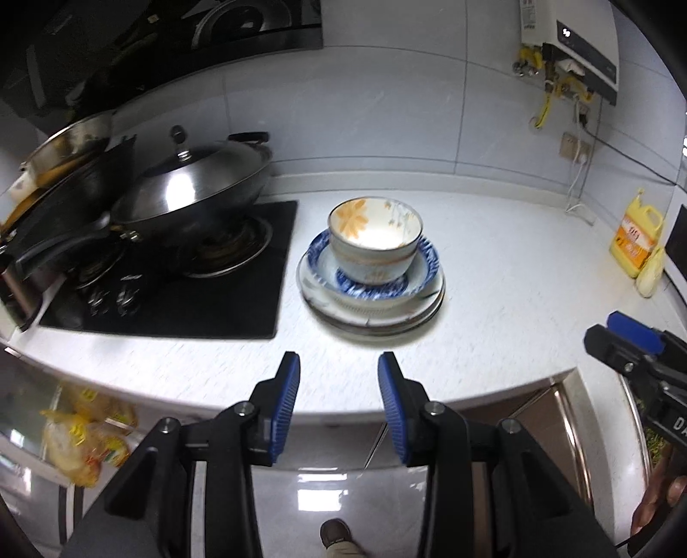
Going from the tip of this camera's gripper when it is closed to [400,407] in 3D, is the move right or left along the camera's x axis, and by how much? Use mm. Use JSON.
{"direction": "right", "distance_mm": 21}

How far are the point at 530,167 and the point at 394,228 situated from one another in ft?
2.039

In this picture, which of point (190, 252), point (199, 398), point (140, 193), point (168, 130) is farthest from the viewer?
point (168, 130)

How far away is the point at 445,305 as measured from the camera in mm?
360

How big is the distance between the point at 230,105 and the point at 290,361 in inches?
25.53

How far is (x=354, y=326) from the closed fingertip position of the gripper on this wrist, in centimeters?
17.1

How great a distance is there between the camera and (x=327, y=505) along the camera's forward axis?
2.333 feet

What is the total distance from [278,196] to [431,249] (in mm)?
446

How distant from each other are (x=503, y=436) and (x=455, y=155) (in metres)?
0.708

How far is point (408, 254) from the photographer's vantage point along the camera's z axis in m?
0.295

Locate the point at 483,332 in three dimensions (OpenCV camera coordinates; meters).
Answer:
(0.198, 0.060, 0.322)

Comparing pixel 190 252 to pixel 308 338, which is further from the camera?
pixel 190 252

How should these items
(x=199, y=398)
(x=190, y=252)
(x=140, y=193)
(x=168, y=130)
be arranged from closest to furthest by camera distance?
(x=199, y=398) < (x=140, y=193) < (x=190, y=252) < (x=168, y=130)

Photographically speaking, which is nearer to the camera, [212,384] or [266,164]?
[212,384]

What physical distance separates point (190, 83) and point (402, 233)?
24.45 inches

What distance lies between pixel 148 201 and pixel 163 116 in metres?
0.403

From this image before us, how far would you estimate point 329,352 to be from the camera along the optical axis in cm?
31.5

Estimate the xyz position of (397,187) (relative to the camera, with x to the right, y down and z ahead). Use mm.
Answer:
(153, -262, 643)

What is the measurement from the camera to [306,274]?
1.124ft

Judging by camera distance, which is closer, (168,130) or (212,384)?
(212,384)

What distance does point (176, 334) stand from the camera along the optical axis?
32.9cm

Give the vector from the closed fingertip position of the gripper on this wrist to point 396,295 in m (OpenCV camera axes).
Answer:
(0.063, -0.027, 0.156)

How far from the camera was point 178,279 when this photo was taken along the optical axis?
414 millimetres

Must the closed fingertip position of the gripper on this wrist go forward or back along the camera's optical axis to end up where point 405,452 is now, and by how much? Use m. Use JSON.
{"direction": "back", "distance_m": 0.064}

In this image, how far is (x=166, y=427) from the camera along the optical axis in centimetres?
6.3

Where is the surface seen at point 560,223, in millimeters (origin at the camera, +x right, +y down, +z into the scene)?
(663, -195, 567)

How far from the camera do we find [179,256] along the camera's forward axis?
0.454m
